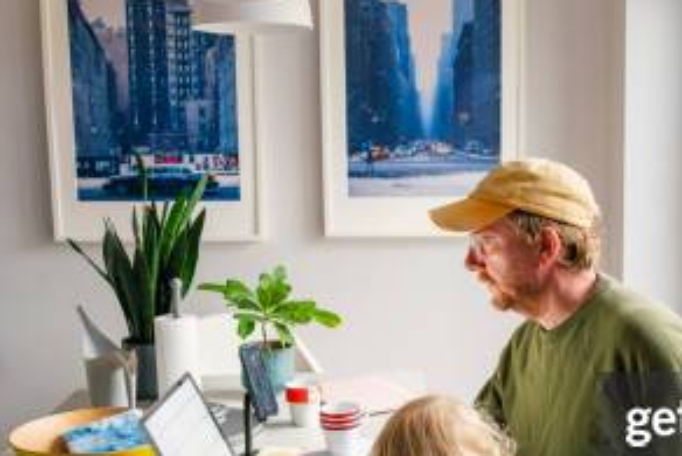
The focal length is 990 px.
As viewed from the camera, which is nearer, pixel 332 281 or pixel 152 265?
pixel 152 265

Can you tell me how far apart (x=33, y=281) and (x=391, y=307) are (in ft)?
4.00

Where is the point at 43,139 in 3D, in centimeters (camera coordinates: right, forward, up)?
(-99, 351, 29)

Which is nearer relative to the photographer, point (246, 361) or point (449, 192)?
point (246, 361)

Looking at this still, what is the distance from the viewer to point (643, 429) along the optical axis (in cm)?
146

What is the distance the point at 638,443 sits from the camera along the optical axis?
1.45 m

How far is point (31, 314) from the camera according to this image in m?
3.55

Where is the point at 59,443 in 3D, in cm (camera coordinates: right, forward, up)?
(-53, 196, -41)

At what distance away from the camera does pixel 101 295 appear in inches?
138

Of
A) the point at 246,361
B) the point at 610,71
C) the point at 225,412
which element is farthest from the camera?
the point at 610,71

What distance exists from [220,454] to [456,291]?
6.26 ft

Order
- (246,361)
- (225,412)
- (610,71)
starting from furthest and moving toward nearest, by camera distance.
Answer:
(610,71), (225,412), (246,361)

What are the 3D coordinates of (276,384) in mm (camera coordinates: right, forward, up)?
(-145, 2295, -361)

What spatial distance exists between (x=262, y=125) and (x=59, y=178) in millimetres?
695

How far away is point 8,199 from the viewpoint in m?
3.52

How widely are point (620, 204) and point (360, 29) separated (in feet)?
3.45

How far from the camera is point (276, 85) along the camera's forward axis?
11.3 feet

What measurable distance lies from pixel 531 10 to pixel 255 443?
1968 mm

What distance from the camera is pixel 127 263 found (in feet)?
7.99

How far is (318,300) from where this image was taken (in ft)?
11.6

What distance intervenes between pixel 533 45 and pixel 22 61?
1719 millimetres

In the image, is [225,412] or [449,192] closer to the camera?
[225,412]

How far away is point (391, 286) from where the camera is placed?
3500mm
